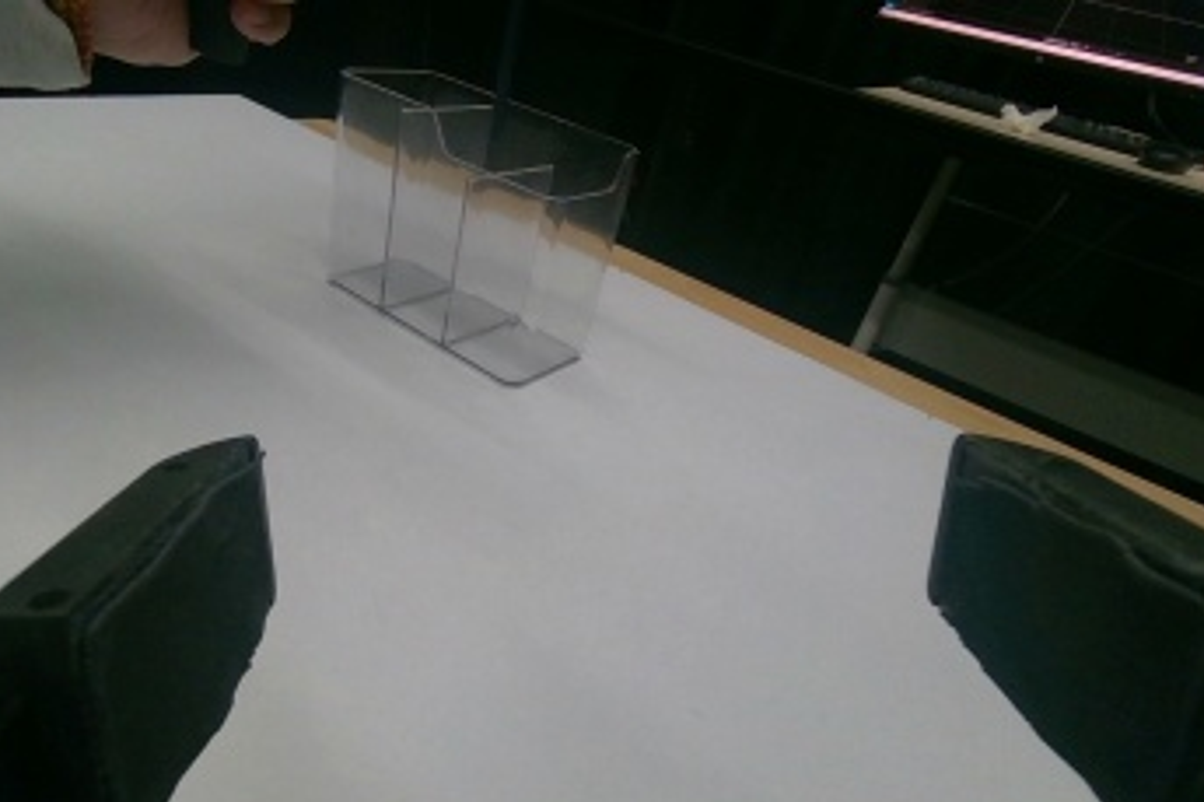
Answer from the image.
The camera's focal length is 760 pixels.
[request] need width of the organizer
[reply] 133 millimetres
